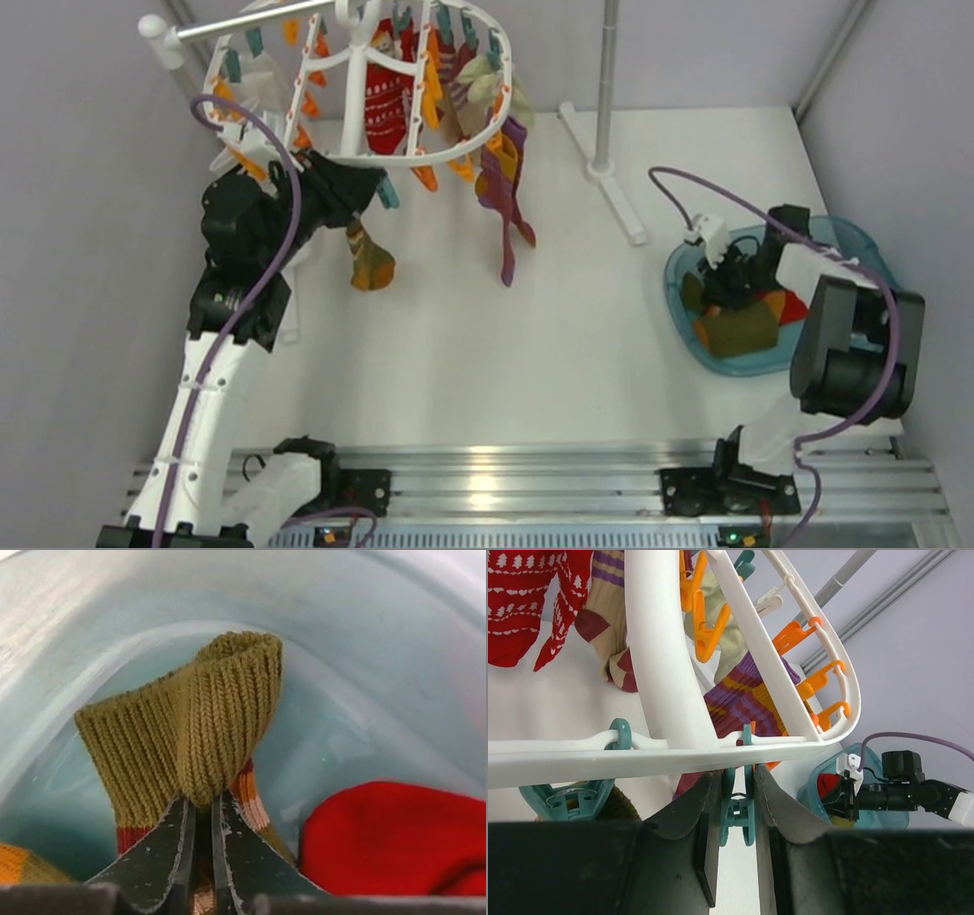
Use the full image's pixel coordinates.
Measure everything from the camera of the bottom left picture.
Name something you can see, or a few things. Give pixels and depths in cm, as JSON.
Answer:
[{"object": "red cloth", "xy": [423, 848], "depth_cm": 14.5}, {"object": "sock", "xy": [193, 715], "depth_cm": 12.2}, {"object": "teal basin", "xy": [193, 576], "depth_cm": 13.9}]

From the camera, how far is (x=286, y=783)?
0.155m

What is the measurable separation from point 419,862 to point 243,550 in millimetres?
106

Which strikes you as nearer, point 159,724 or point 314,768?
point 159,724

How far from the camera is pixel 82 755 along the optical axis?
0.149 m

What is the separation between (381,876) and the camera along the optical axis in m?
0.144

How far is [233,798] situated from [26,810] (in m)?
0.073

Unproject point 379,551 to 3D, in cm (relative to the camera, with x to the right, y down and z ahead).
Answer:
(4.0, -5.3, 14.0)

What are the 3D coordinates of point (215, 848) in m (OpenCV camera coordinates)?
(-0.006, 0.024, 0.099)

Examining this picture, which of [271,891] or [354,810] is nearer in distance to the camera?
[271,891]

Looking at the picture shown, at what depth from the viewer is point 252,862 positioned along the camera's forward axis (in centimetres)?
8.9

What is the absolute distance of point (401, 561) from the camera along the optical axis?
141mm

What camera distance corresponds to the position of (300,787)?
0.156 metres

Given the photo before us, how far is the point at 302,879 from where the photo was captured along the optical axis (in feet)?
0.270

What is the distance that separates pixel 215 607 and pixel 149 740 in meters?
0.044

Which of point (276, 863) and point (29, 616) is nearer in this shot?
point (276, 863)

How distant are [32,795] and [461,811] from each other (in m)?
0.136

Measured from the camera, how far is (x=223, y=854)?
9.3 cm
